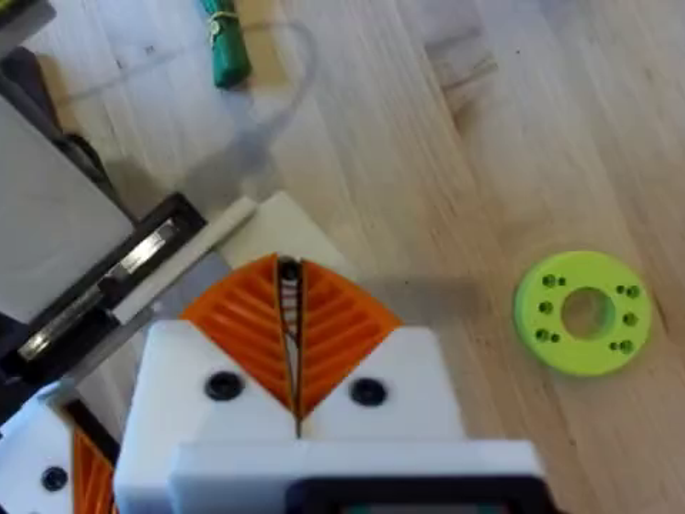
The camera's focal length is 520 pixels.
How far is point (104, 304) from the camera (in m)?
0.21
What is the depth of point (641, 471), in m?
0.38
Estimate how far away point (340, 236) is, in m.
0.40
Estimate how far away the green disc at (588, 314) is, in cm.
34.8
